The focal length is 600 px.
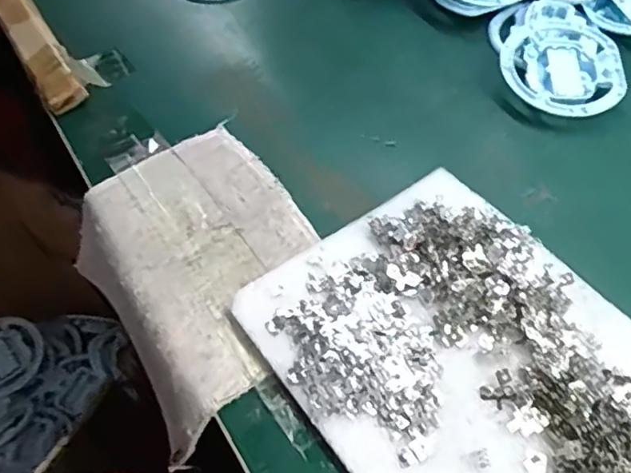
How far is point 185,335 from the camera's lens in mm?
387

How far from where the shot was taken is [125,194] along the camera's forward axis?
18.32 inches

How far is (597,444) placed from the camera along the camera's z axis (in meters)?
0.31

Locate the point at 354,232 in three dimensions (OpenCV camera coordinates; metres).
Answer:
(0.028, -0.003, 0.415)

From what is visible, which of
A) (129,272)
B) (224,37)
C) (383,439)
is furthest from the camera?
(224,37)

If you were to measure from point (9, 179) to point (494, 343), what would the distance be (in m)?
0.64

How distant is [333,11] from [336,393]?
0.40m

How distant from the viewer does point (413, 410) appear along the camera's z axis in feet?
1.11

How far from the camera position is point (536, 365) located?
0.34 meters

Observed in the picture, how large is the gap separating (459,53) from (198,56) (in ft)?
0.80

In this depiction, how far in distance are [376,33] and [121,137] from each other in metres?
0.25

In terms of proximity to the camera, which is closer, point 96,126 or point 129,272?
point 129,272

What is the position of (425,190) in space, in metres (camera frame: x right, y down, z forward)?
(0.080, -0.033, 0.427)

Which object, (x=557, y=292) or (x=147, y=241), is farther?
(x=147, y=241)

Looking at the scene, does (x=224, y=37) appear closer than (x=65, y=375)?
Yes

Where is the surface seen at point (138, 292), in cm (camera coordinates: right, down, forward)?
(-11.3, 3.5, 41.3)

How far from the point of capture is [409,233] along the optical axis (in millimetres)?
396

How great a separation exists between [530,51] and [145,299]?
37.2 cm

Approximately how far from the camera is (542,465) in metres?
0.32

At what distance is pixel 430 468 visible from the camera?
1.060 feet

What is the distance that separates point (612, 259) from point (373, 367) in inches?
8.04

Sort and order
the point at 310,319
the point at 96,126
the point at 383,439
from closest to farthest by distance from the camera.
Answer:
the point at 383,439 < the point at 310,319 < the point at 96,126

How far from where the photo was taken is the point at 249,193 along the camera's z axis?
45.1 cm
